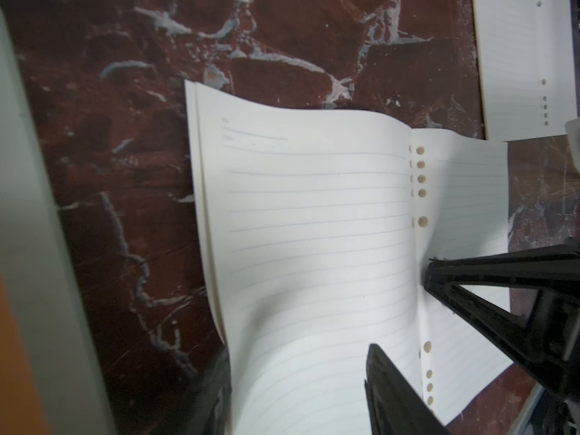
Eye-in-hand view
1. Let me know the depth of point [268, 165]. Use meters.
approximately 0.119 m
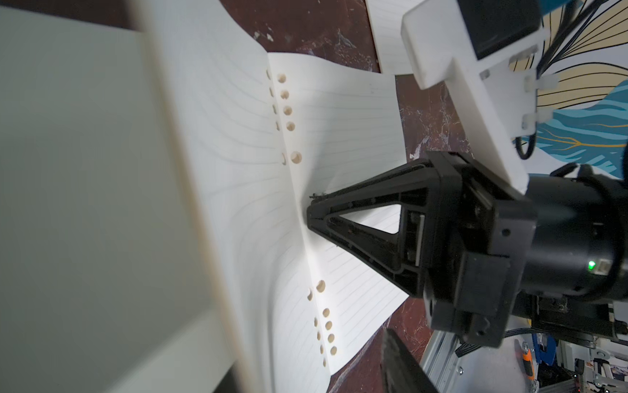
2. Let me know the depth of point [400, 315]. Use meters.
approximately 0.242 m
